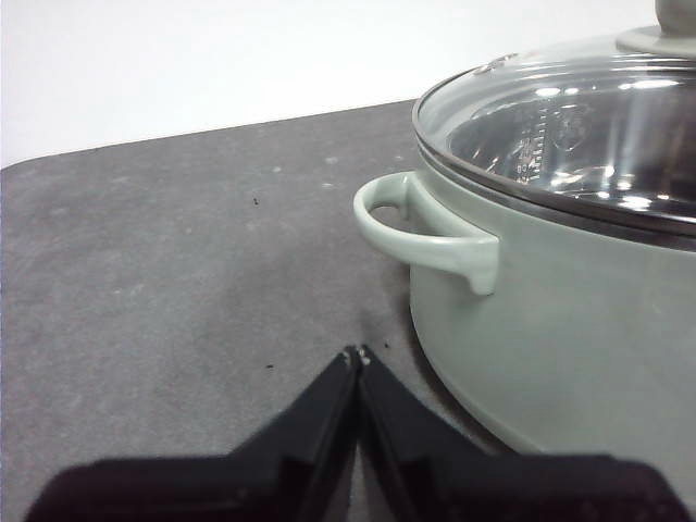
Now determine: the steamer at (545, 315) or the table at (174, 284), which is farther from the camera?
the table

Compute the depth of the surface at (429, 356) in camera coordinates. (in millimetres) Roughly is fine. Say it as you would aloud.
two hundred sixty-three millimetres

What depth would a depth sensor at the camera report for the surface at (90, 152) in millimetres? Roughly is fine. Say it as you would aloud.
seven hundred six millimetres

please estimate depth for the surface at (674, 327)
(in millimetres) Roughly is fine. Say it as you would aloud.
one hundred fifty-three millimetres

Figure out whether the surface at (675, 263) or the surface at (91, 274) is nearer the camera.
the surface at (675, 263)

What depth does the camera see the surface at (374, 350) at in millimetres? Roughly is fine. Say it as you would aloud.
three hundred thirteen millimetres

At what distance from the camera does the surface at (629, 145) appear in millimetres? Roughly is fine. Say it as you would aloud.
three hundred twenty millimetres

